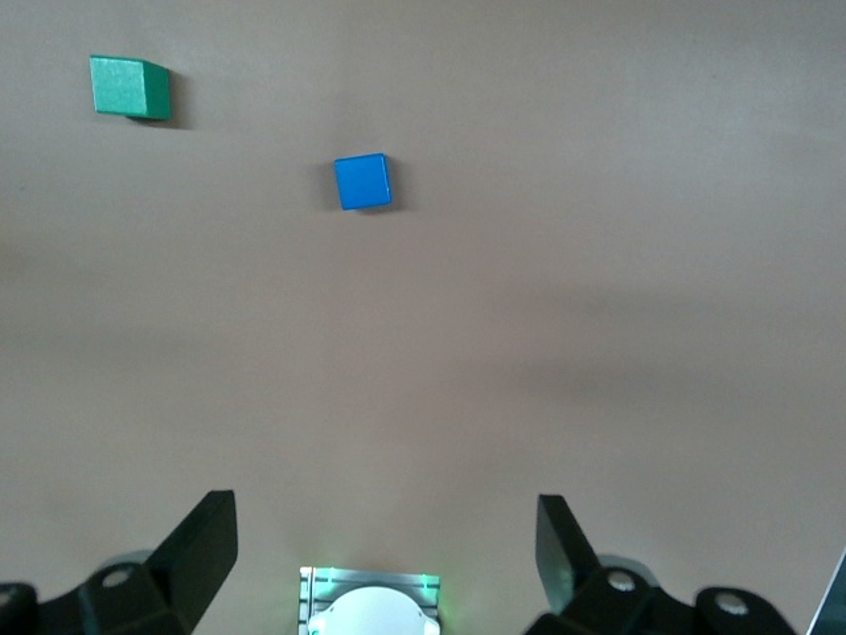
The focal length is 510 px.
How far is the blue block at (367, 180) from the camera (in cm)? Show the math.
Actual size: about 5.3 cm
Edges: (337, 185), (389, 178)
Apparent size = sqrt((389 - 337)^2 + (185 - 178)^2) = 52 px
Depth = focal length * actual size / apparent size = 510 * 5.3 / 52 = 52.0 cm
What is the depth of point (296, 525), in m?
0.681
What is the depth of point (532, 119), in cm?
54.1
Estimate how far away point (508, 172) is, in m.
0.556
